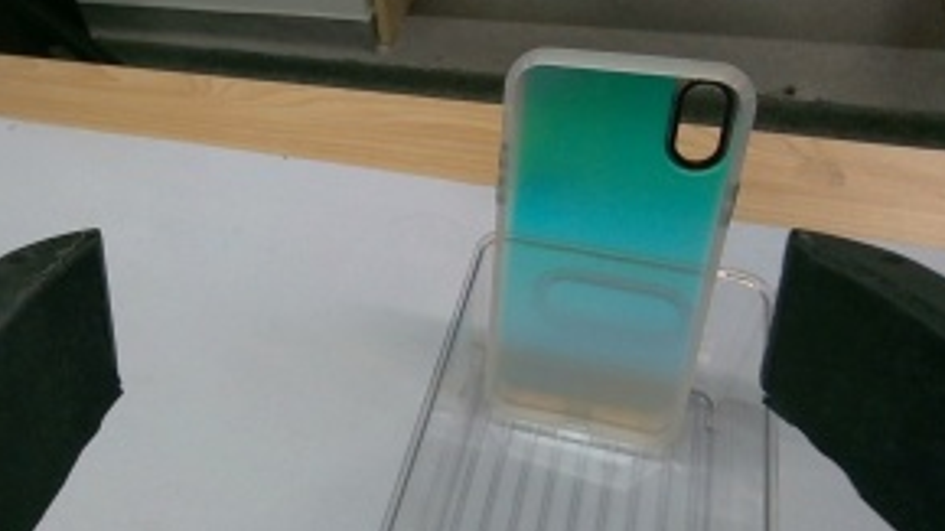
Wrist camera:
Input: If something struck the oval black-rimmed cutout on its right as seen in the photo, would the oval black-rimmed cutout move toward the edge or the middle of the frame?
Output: the middle
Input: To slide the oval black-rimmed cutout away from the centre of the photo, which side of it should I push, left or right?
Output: left
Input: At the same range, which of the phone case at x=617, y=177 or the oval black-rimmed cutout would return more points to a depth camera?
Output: the phone case
